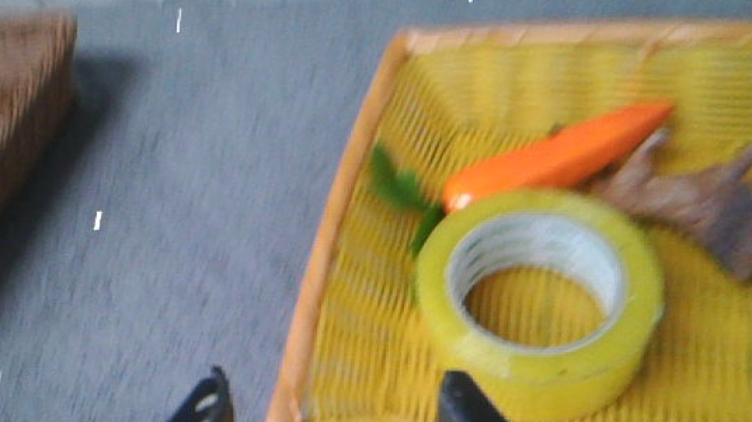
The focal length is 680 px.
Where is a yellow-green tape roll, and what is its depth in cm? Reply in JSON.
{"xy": [566, 233], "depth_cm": 34.5}
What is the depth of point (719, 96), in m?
0.389
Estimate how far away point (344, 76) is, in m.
0.532
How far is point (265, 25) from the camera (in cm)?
59.6
